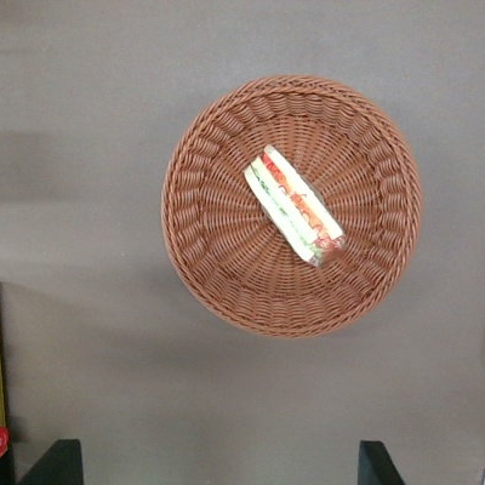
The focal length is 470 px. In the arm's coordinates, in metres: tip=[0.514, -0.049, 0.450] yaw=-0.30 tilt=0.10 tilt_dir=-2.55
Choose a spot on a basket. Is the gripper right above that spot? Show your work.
Basket: at (193, 243)
Going straight down, the gripper lands at: (269, 253)
Offset right in the image ≈ -0.093 m
Offset up in the image ≈ 0.015 m
Image right, in the arm's axes = (cos(yaw), sin(yaw)) = (cos(-0.30), sin(-0.30)) = (0.955, -0.296)
Image up, in the arm's axes = (-sin(yaw), cos(yaw)) = (0.296, 0.955)
Move = offset right × image right + offset up × image up = -0.093 × (0.955, -0.296) + 0.015 × (0.296, 0.955) = (-0.084, 0.042) m
New position = tip + move = (0.514, -0.049) + (-0.084, 0.042) = (0.430, -0.007) m
Distance to move = √((-0.084)² + 0.042²) = 0.094 m
Lined up (within 0.02 m)? 0.094 ≥ 0.02, so no
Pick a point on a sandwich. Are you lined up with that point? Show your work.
Sandwich: at (292, 205)
Going straight down, the gripper lands at: (269, 253)
Offset right in the image ≈ 0.028 m
Offset up in the image ≈ 0.063 m
Image right, in the arm's axes = (cos(yaw), sin(yaw)) = (cos(-0.30), sin(-0.30)) = (0.955, -0.296)
Image up, in the arm's axes = (-sin(yaw), cos(yaw)) = (0.296, 0.955)
Move = offset right × image right + offset up × image up = 0.028 × (0.955, -0.296) + 0.063 × (0.296, 0.955) = (0.045, 0.052) m
New position = tip + move = (0.514, -0.049) + (0.045, 0.052) = (0.559, 0.003) m
Distance to move = √(0.045² + 0.052²) = 0.069 m
Lined up (within 0.02 m)? 0.069 ≥ 0.02, so no
